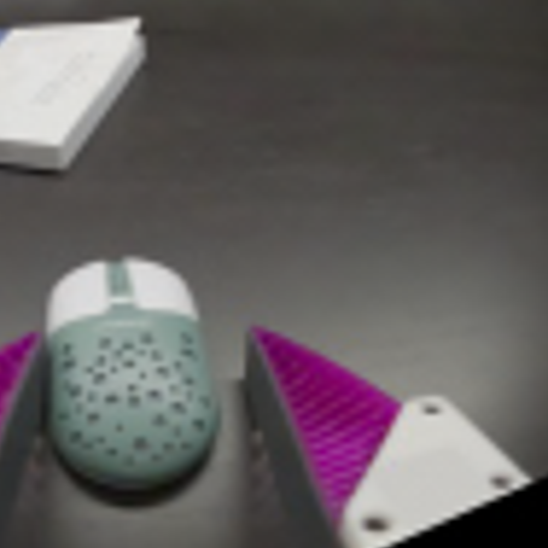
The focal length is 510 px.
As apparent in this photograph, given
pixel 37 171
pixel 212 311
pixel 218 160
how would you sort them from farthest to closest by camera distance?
pixel 218 160, pixel 37 171, pixel 212 311

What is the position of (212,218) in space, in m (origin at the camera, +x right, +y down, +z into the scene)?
(-0.034, -0.031, 0.284)

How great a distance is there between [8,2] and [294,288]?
0.475 m

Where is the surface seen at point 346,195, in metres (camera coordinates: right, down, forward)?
(0.046, -0.047, 0.316)

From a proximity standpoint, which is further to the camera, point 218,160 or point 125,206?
point 218,160

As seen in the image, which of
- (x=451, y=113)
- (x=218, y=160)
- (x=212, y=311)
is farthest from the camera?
(x=451, y=113)

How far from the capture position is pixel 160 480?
0.488 feet

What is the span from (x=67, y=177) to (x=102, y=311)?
0.539 ft

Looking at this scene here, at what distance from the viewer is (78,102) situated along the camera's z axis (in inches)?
12.73

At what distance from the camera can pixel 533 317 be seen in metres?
0.246

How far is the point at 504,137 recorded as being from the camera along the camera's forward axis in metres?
0.413

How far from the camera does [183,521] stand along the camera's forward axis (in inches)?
6.12

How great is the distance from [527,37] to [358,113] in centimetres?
43.2

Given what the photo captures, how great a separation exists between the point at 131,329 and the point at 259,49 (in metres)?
0.433

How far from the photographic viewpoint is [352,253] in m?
0.274

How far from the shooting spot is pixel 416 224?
0.301 meters

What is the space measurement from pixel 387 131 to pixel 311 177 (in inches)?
4.19

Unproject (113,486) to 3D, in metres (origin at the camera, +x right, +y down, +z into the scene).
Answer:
(-0.045, 0.070, 0.148)

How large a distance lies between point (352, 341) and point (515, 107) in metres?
0.379

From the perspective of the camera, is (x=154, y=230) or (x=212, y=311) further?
(x=154, y=230)

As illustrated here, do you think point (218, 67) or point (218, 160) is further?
point (218, 67)

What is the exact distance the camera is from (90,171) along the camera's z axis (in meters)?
0.304

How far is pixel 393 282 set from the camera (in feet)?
0.851
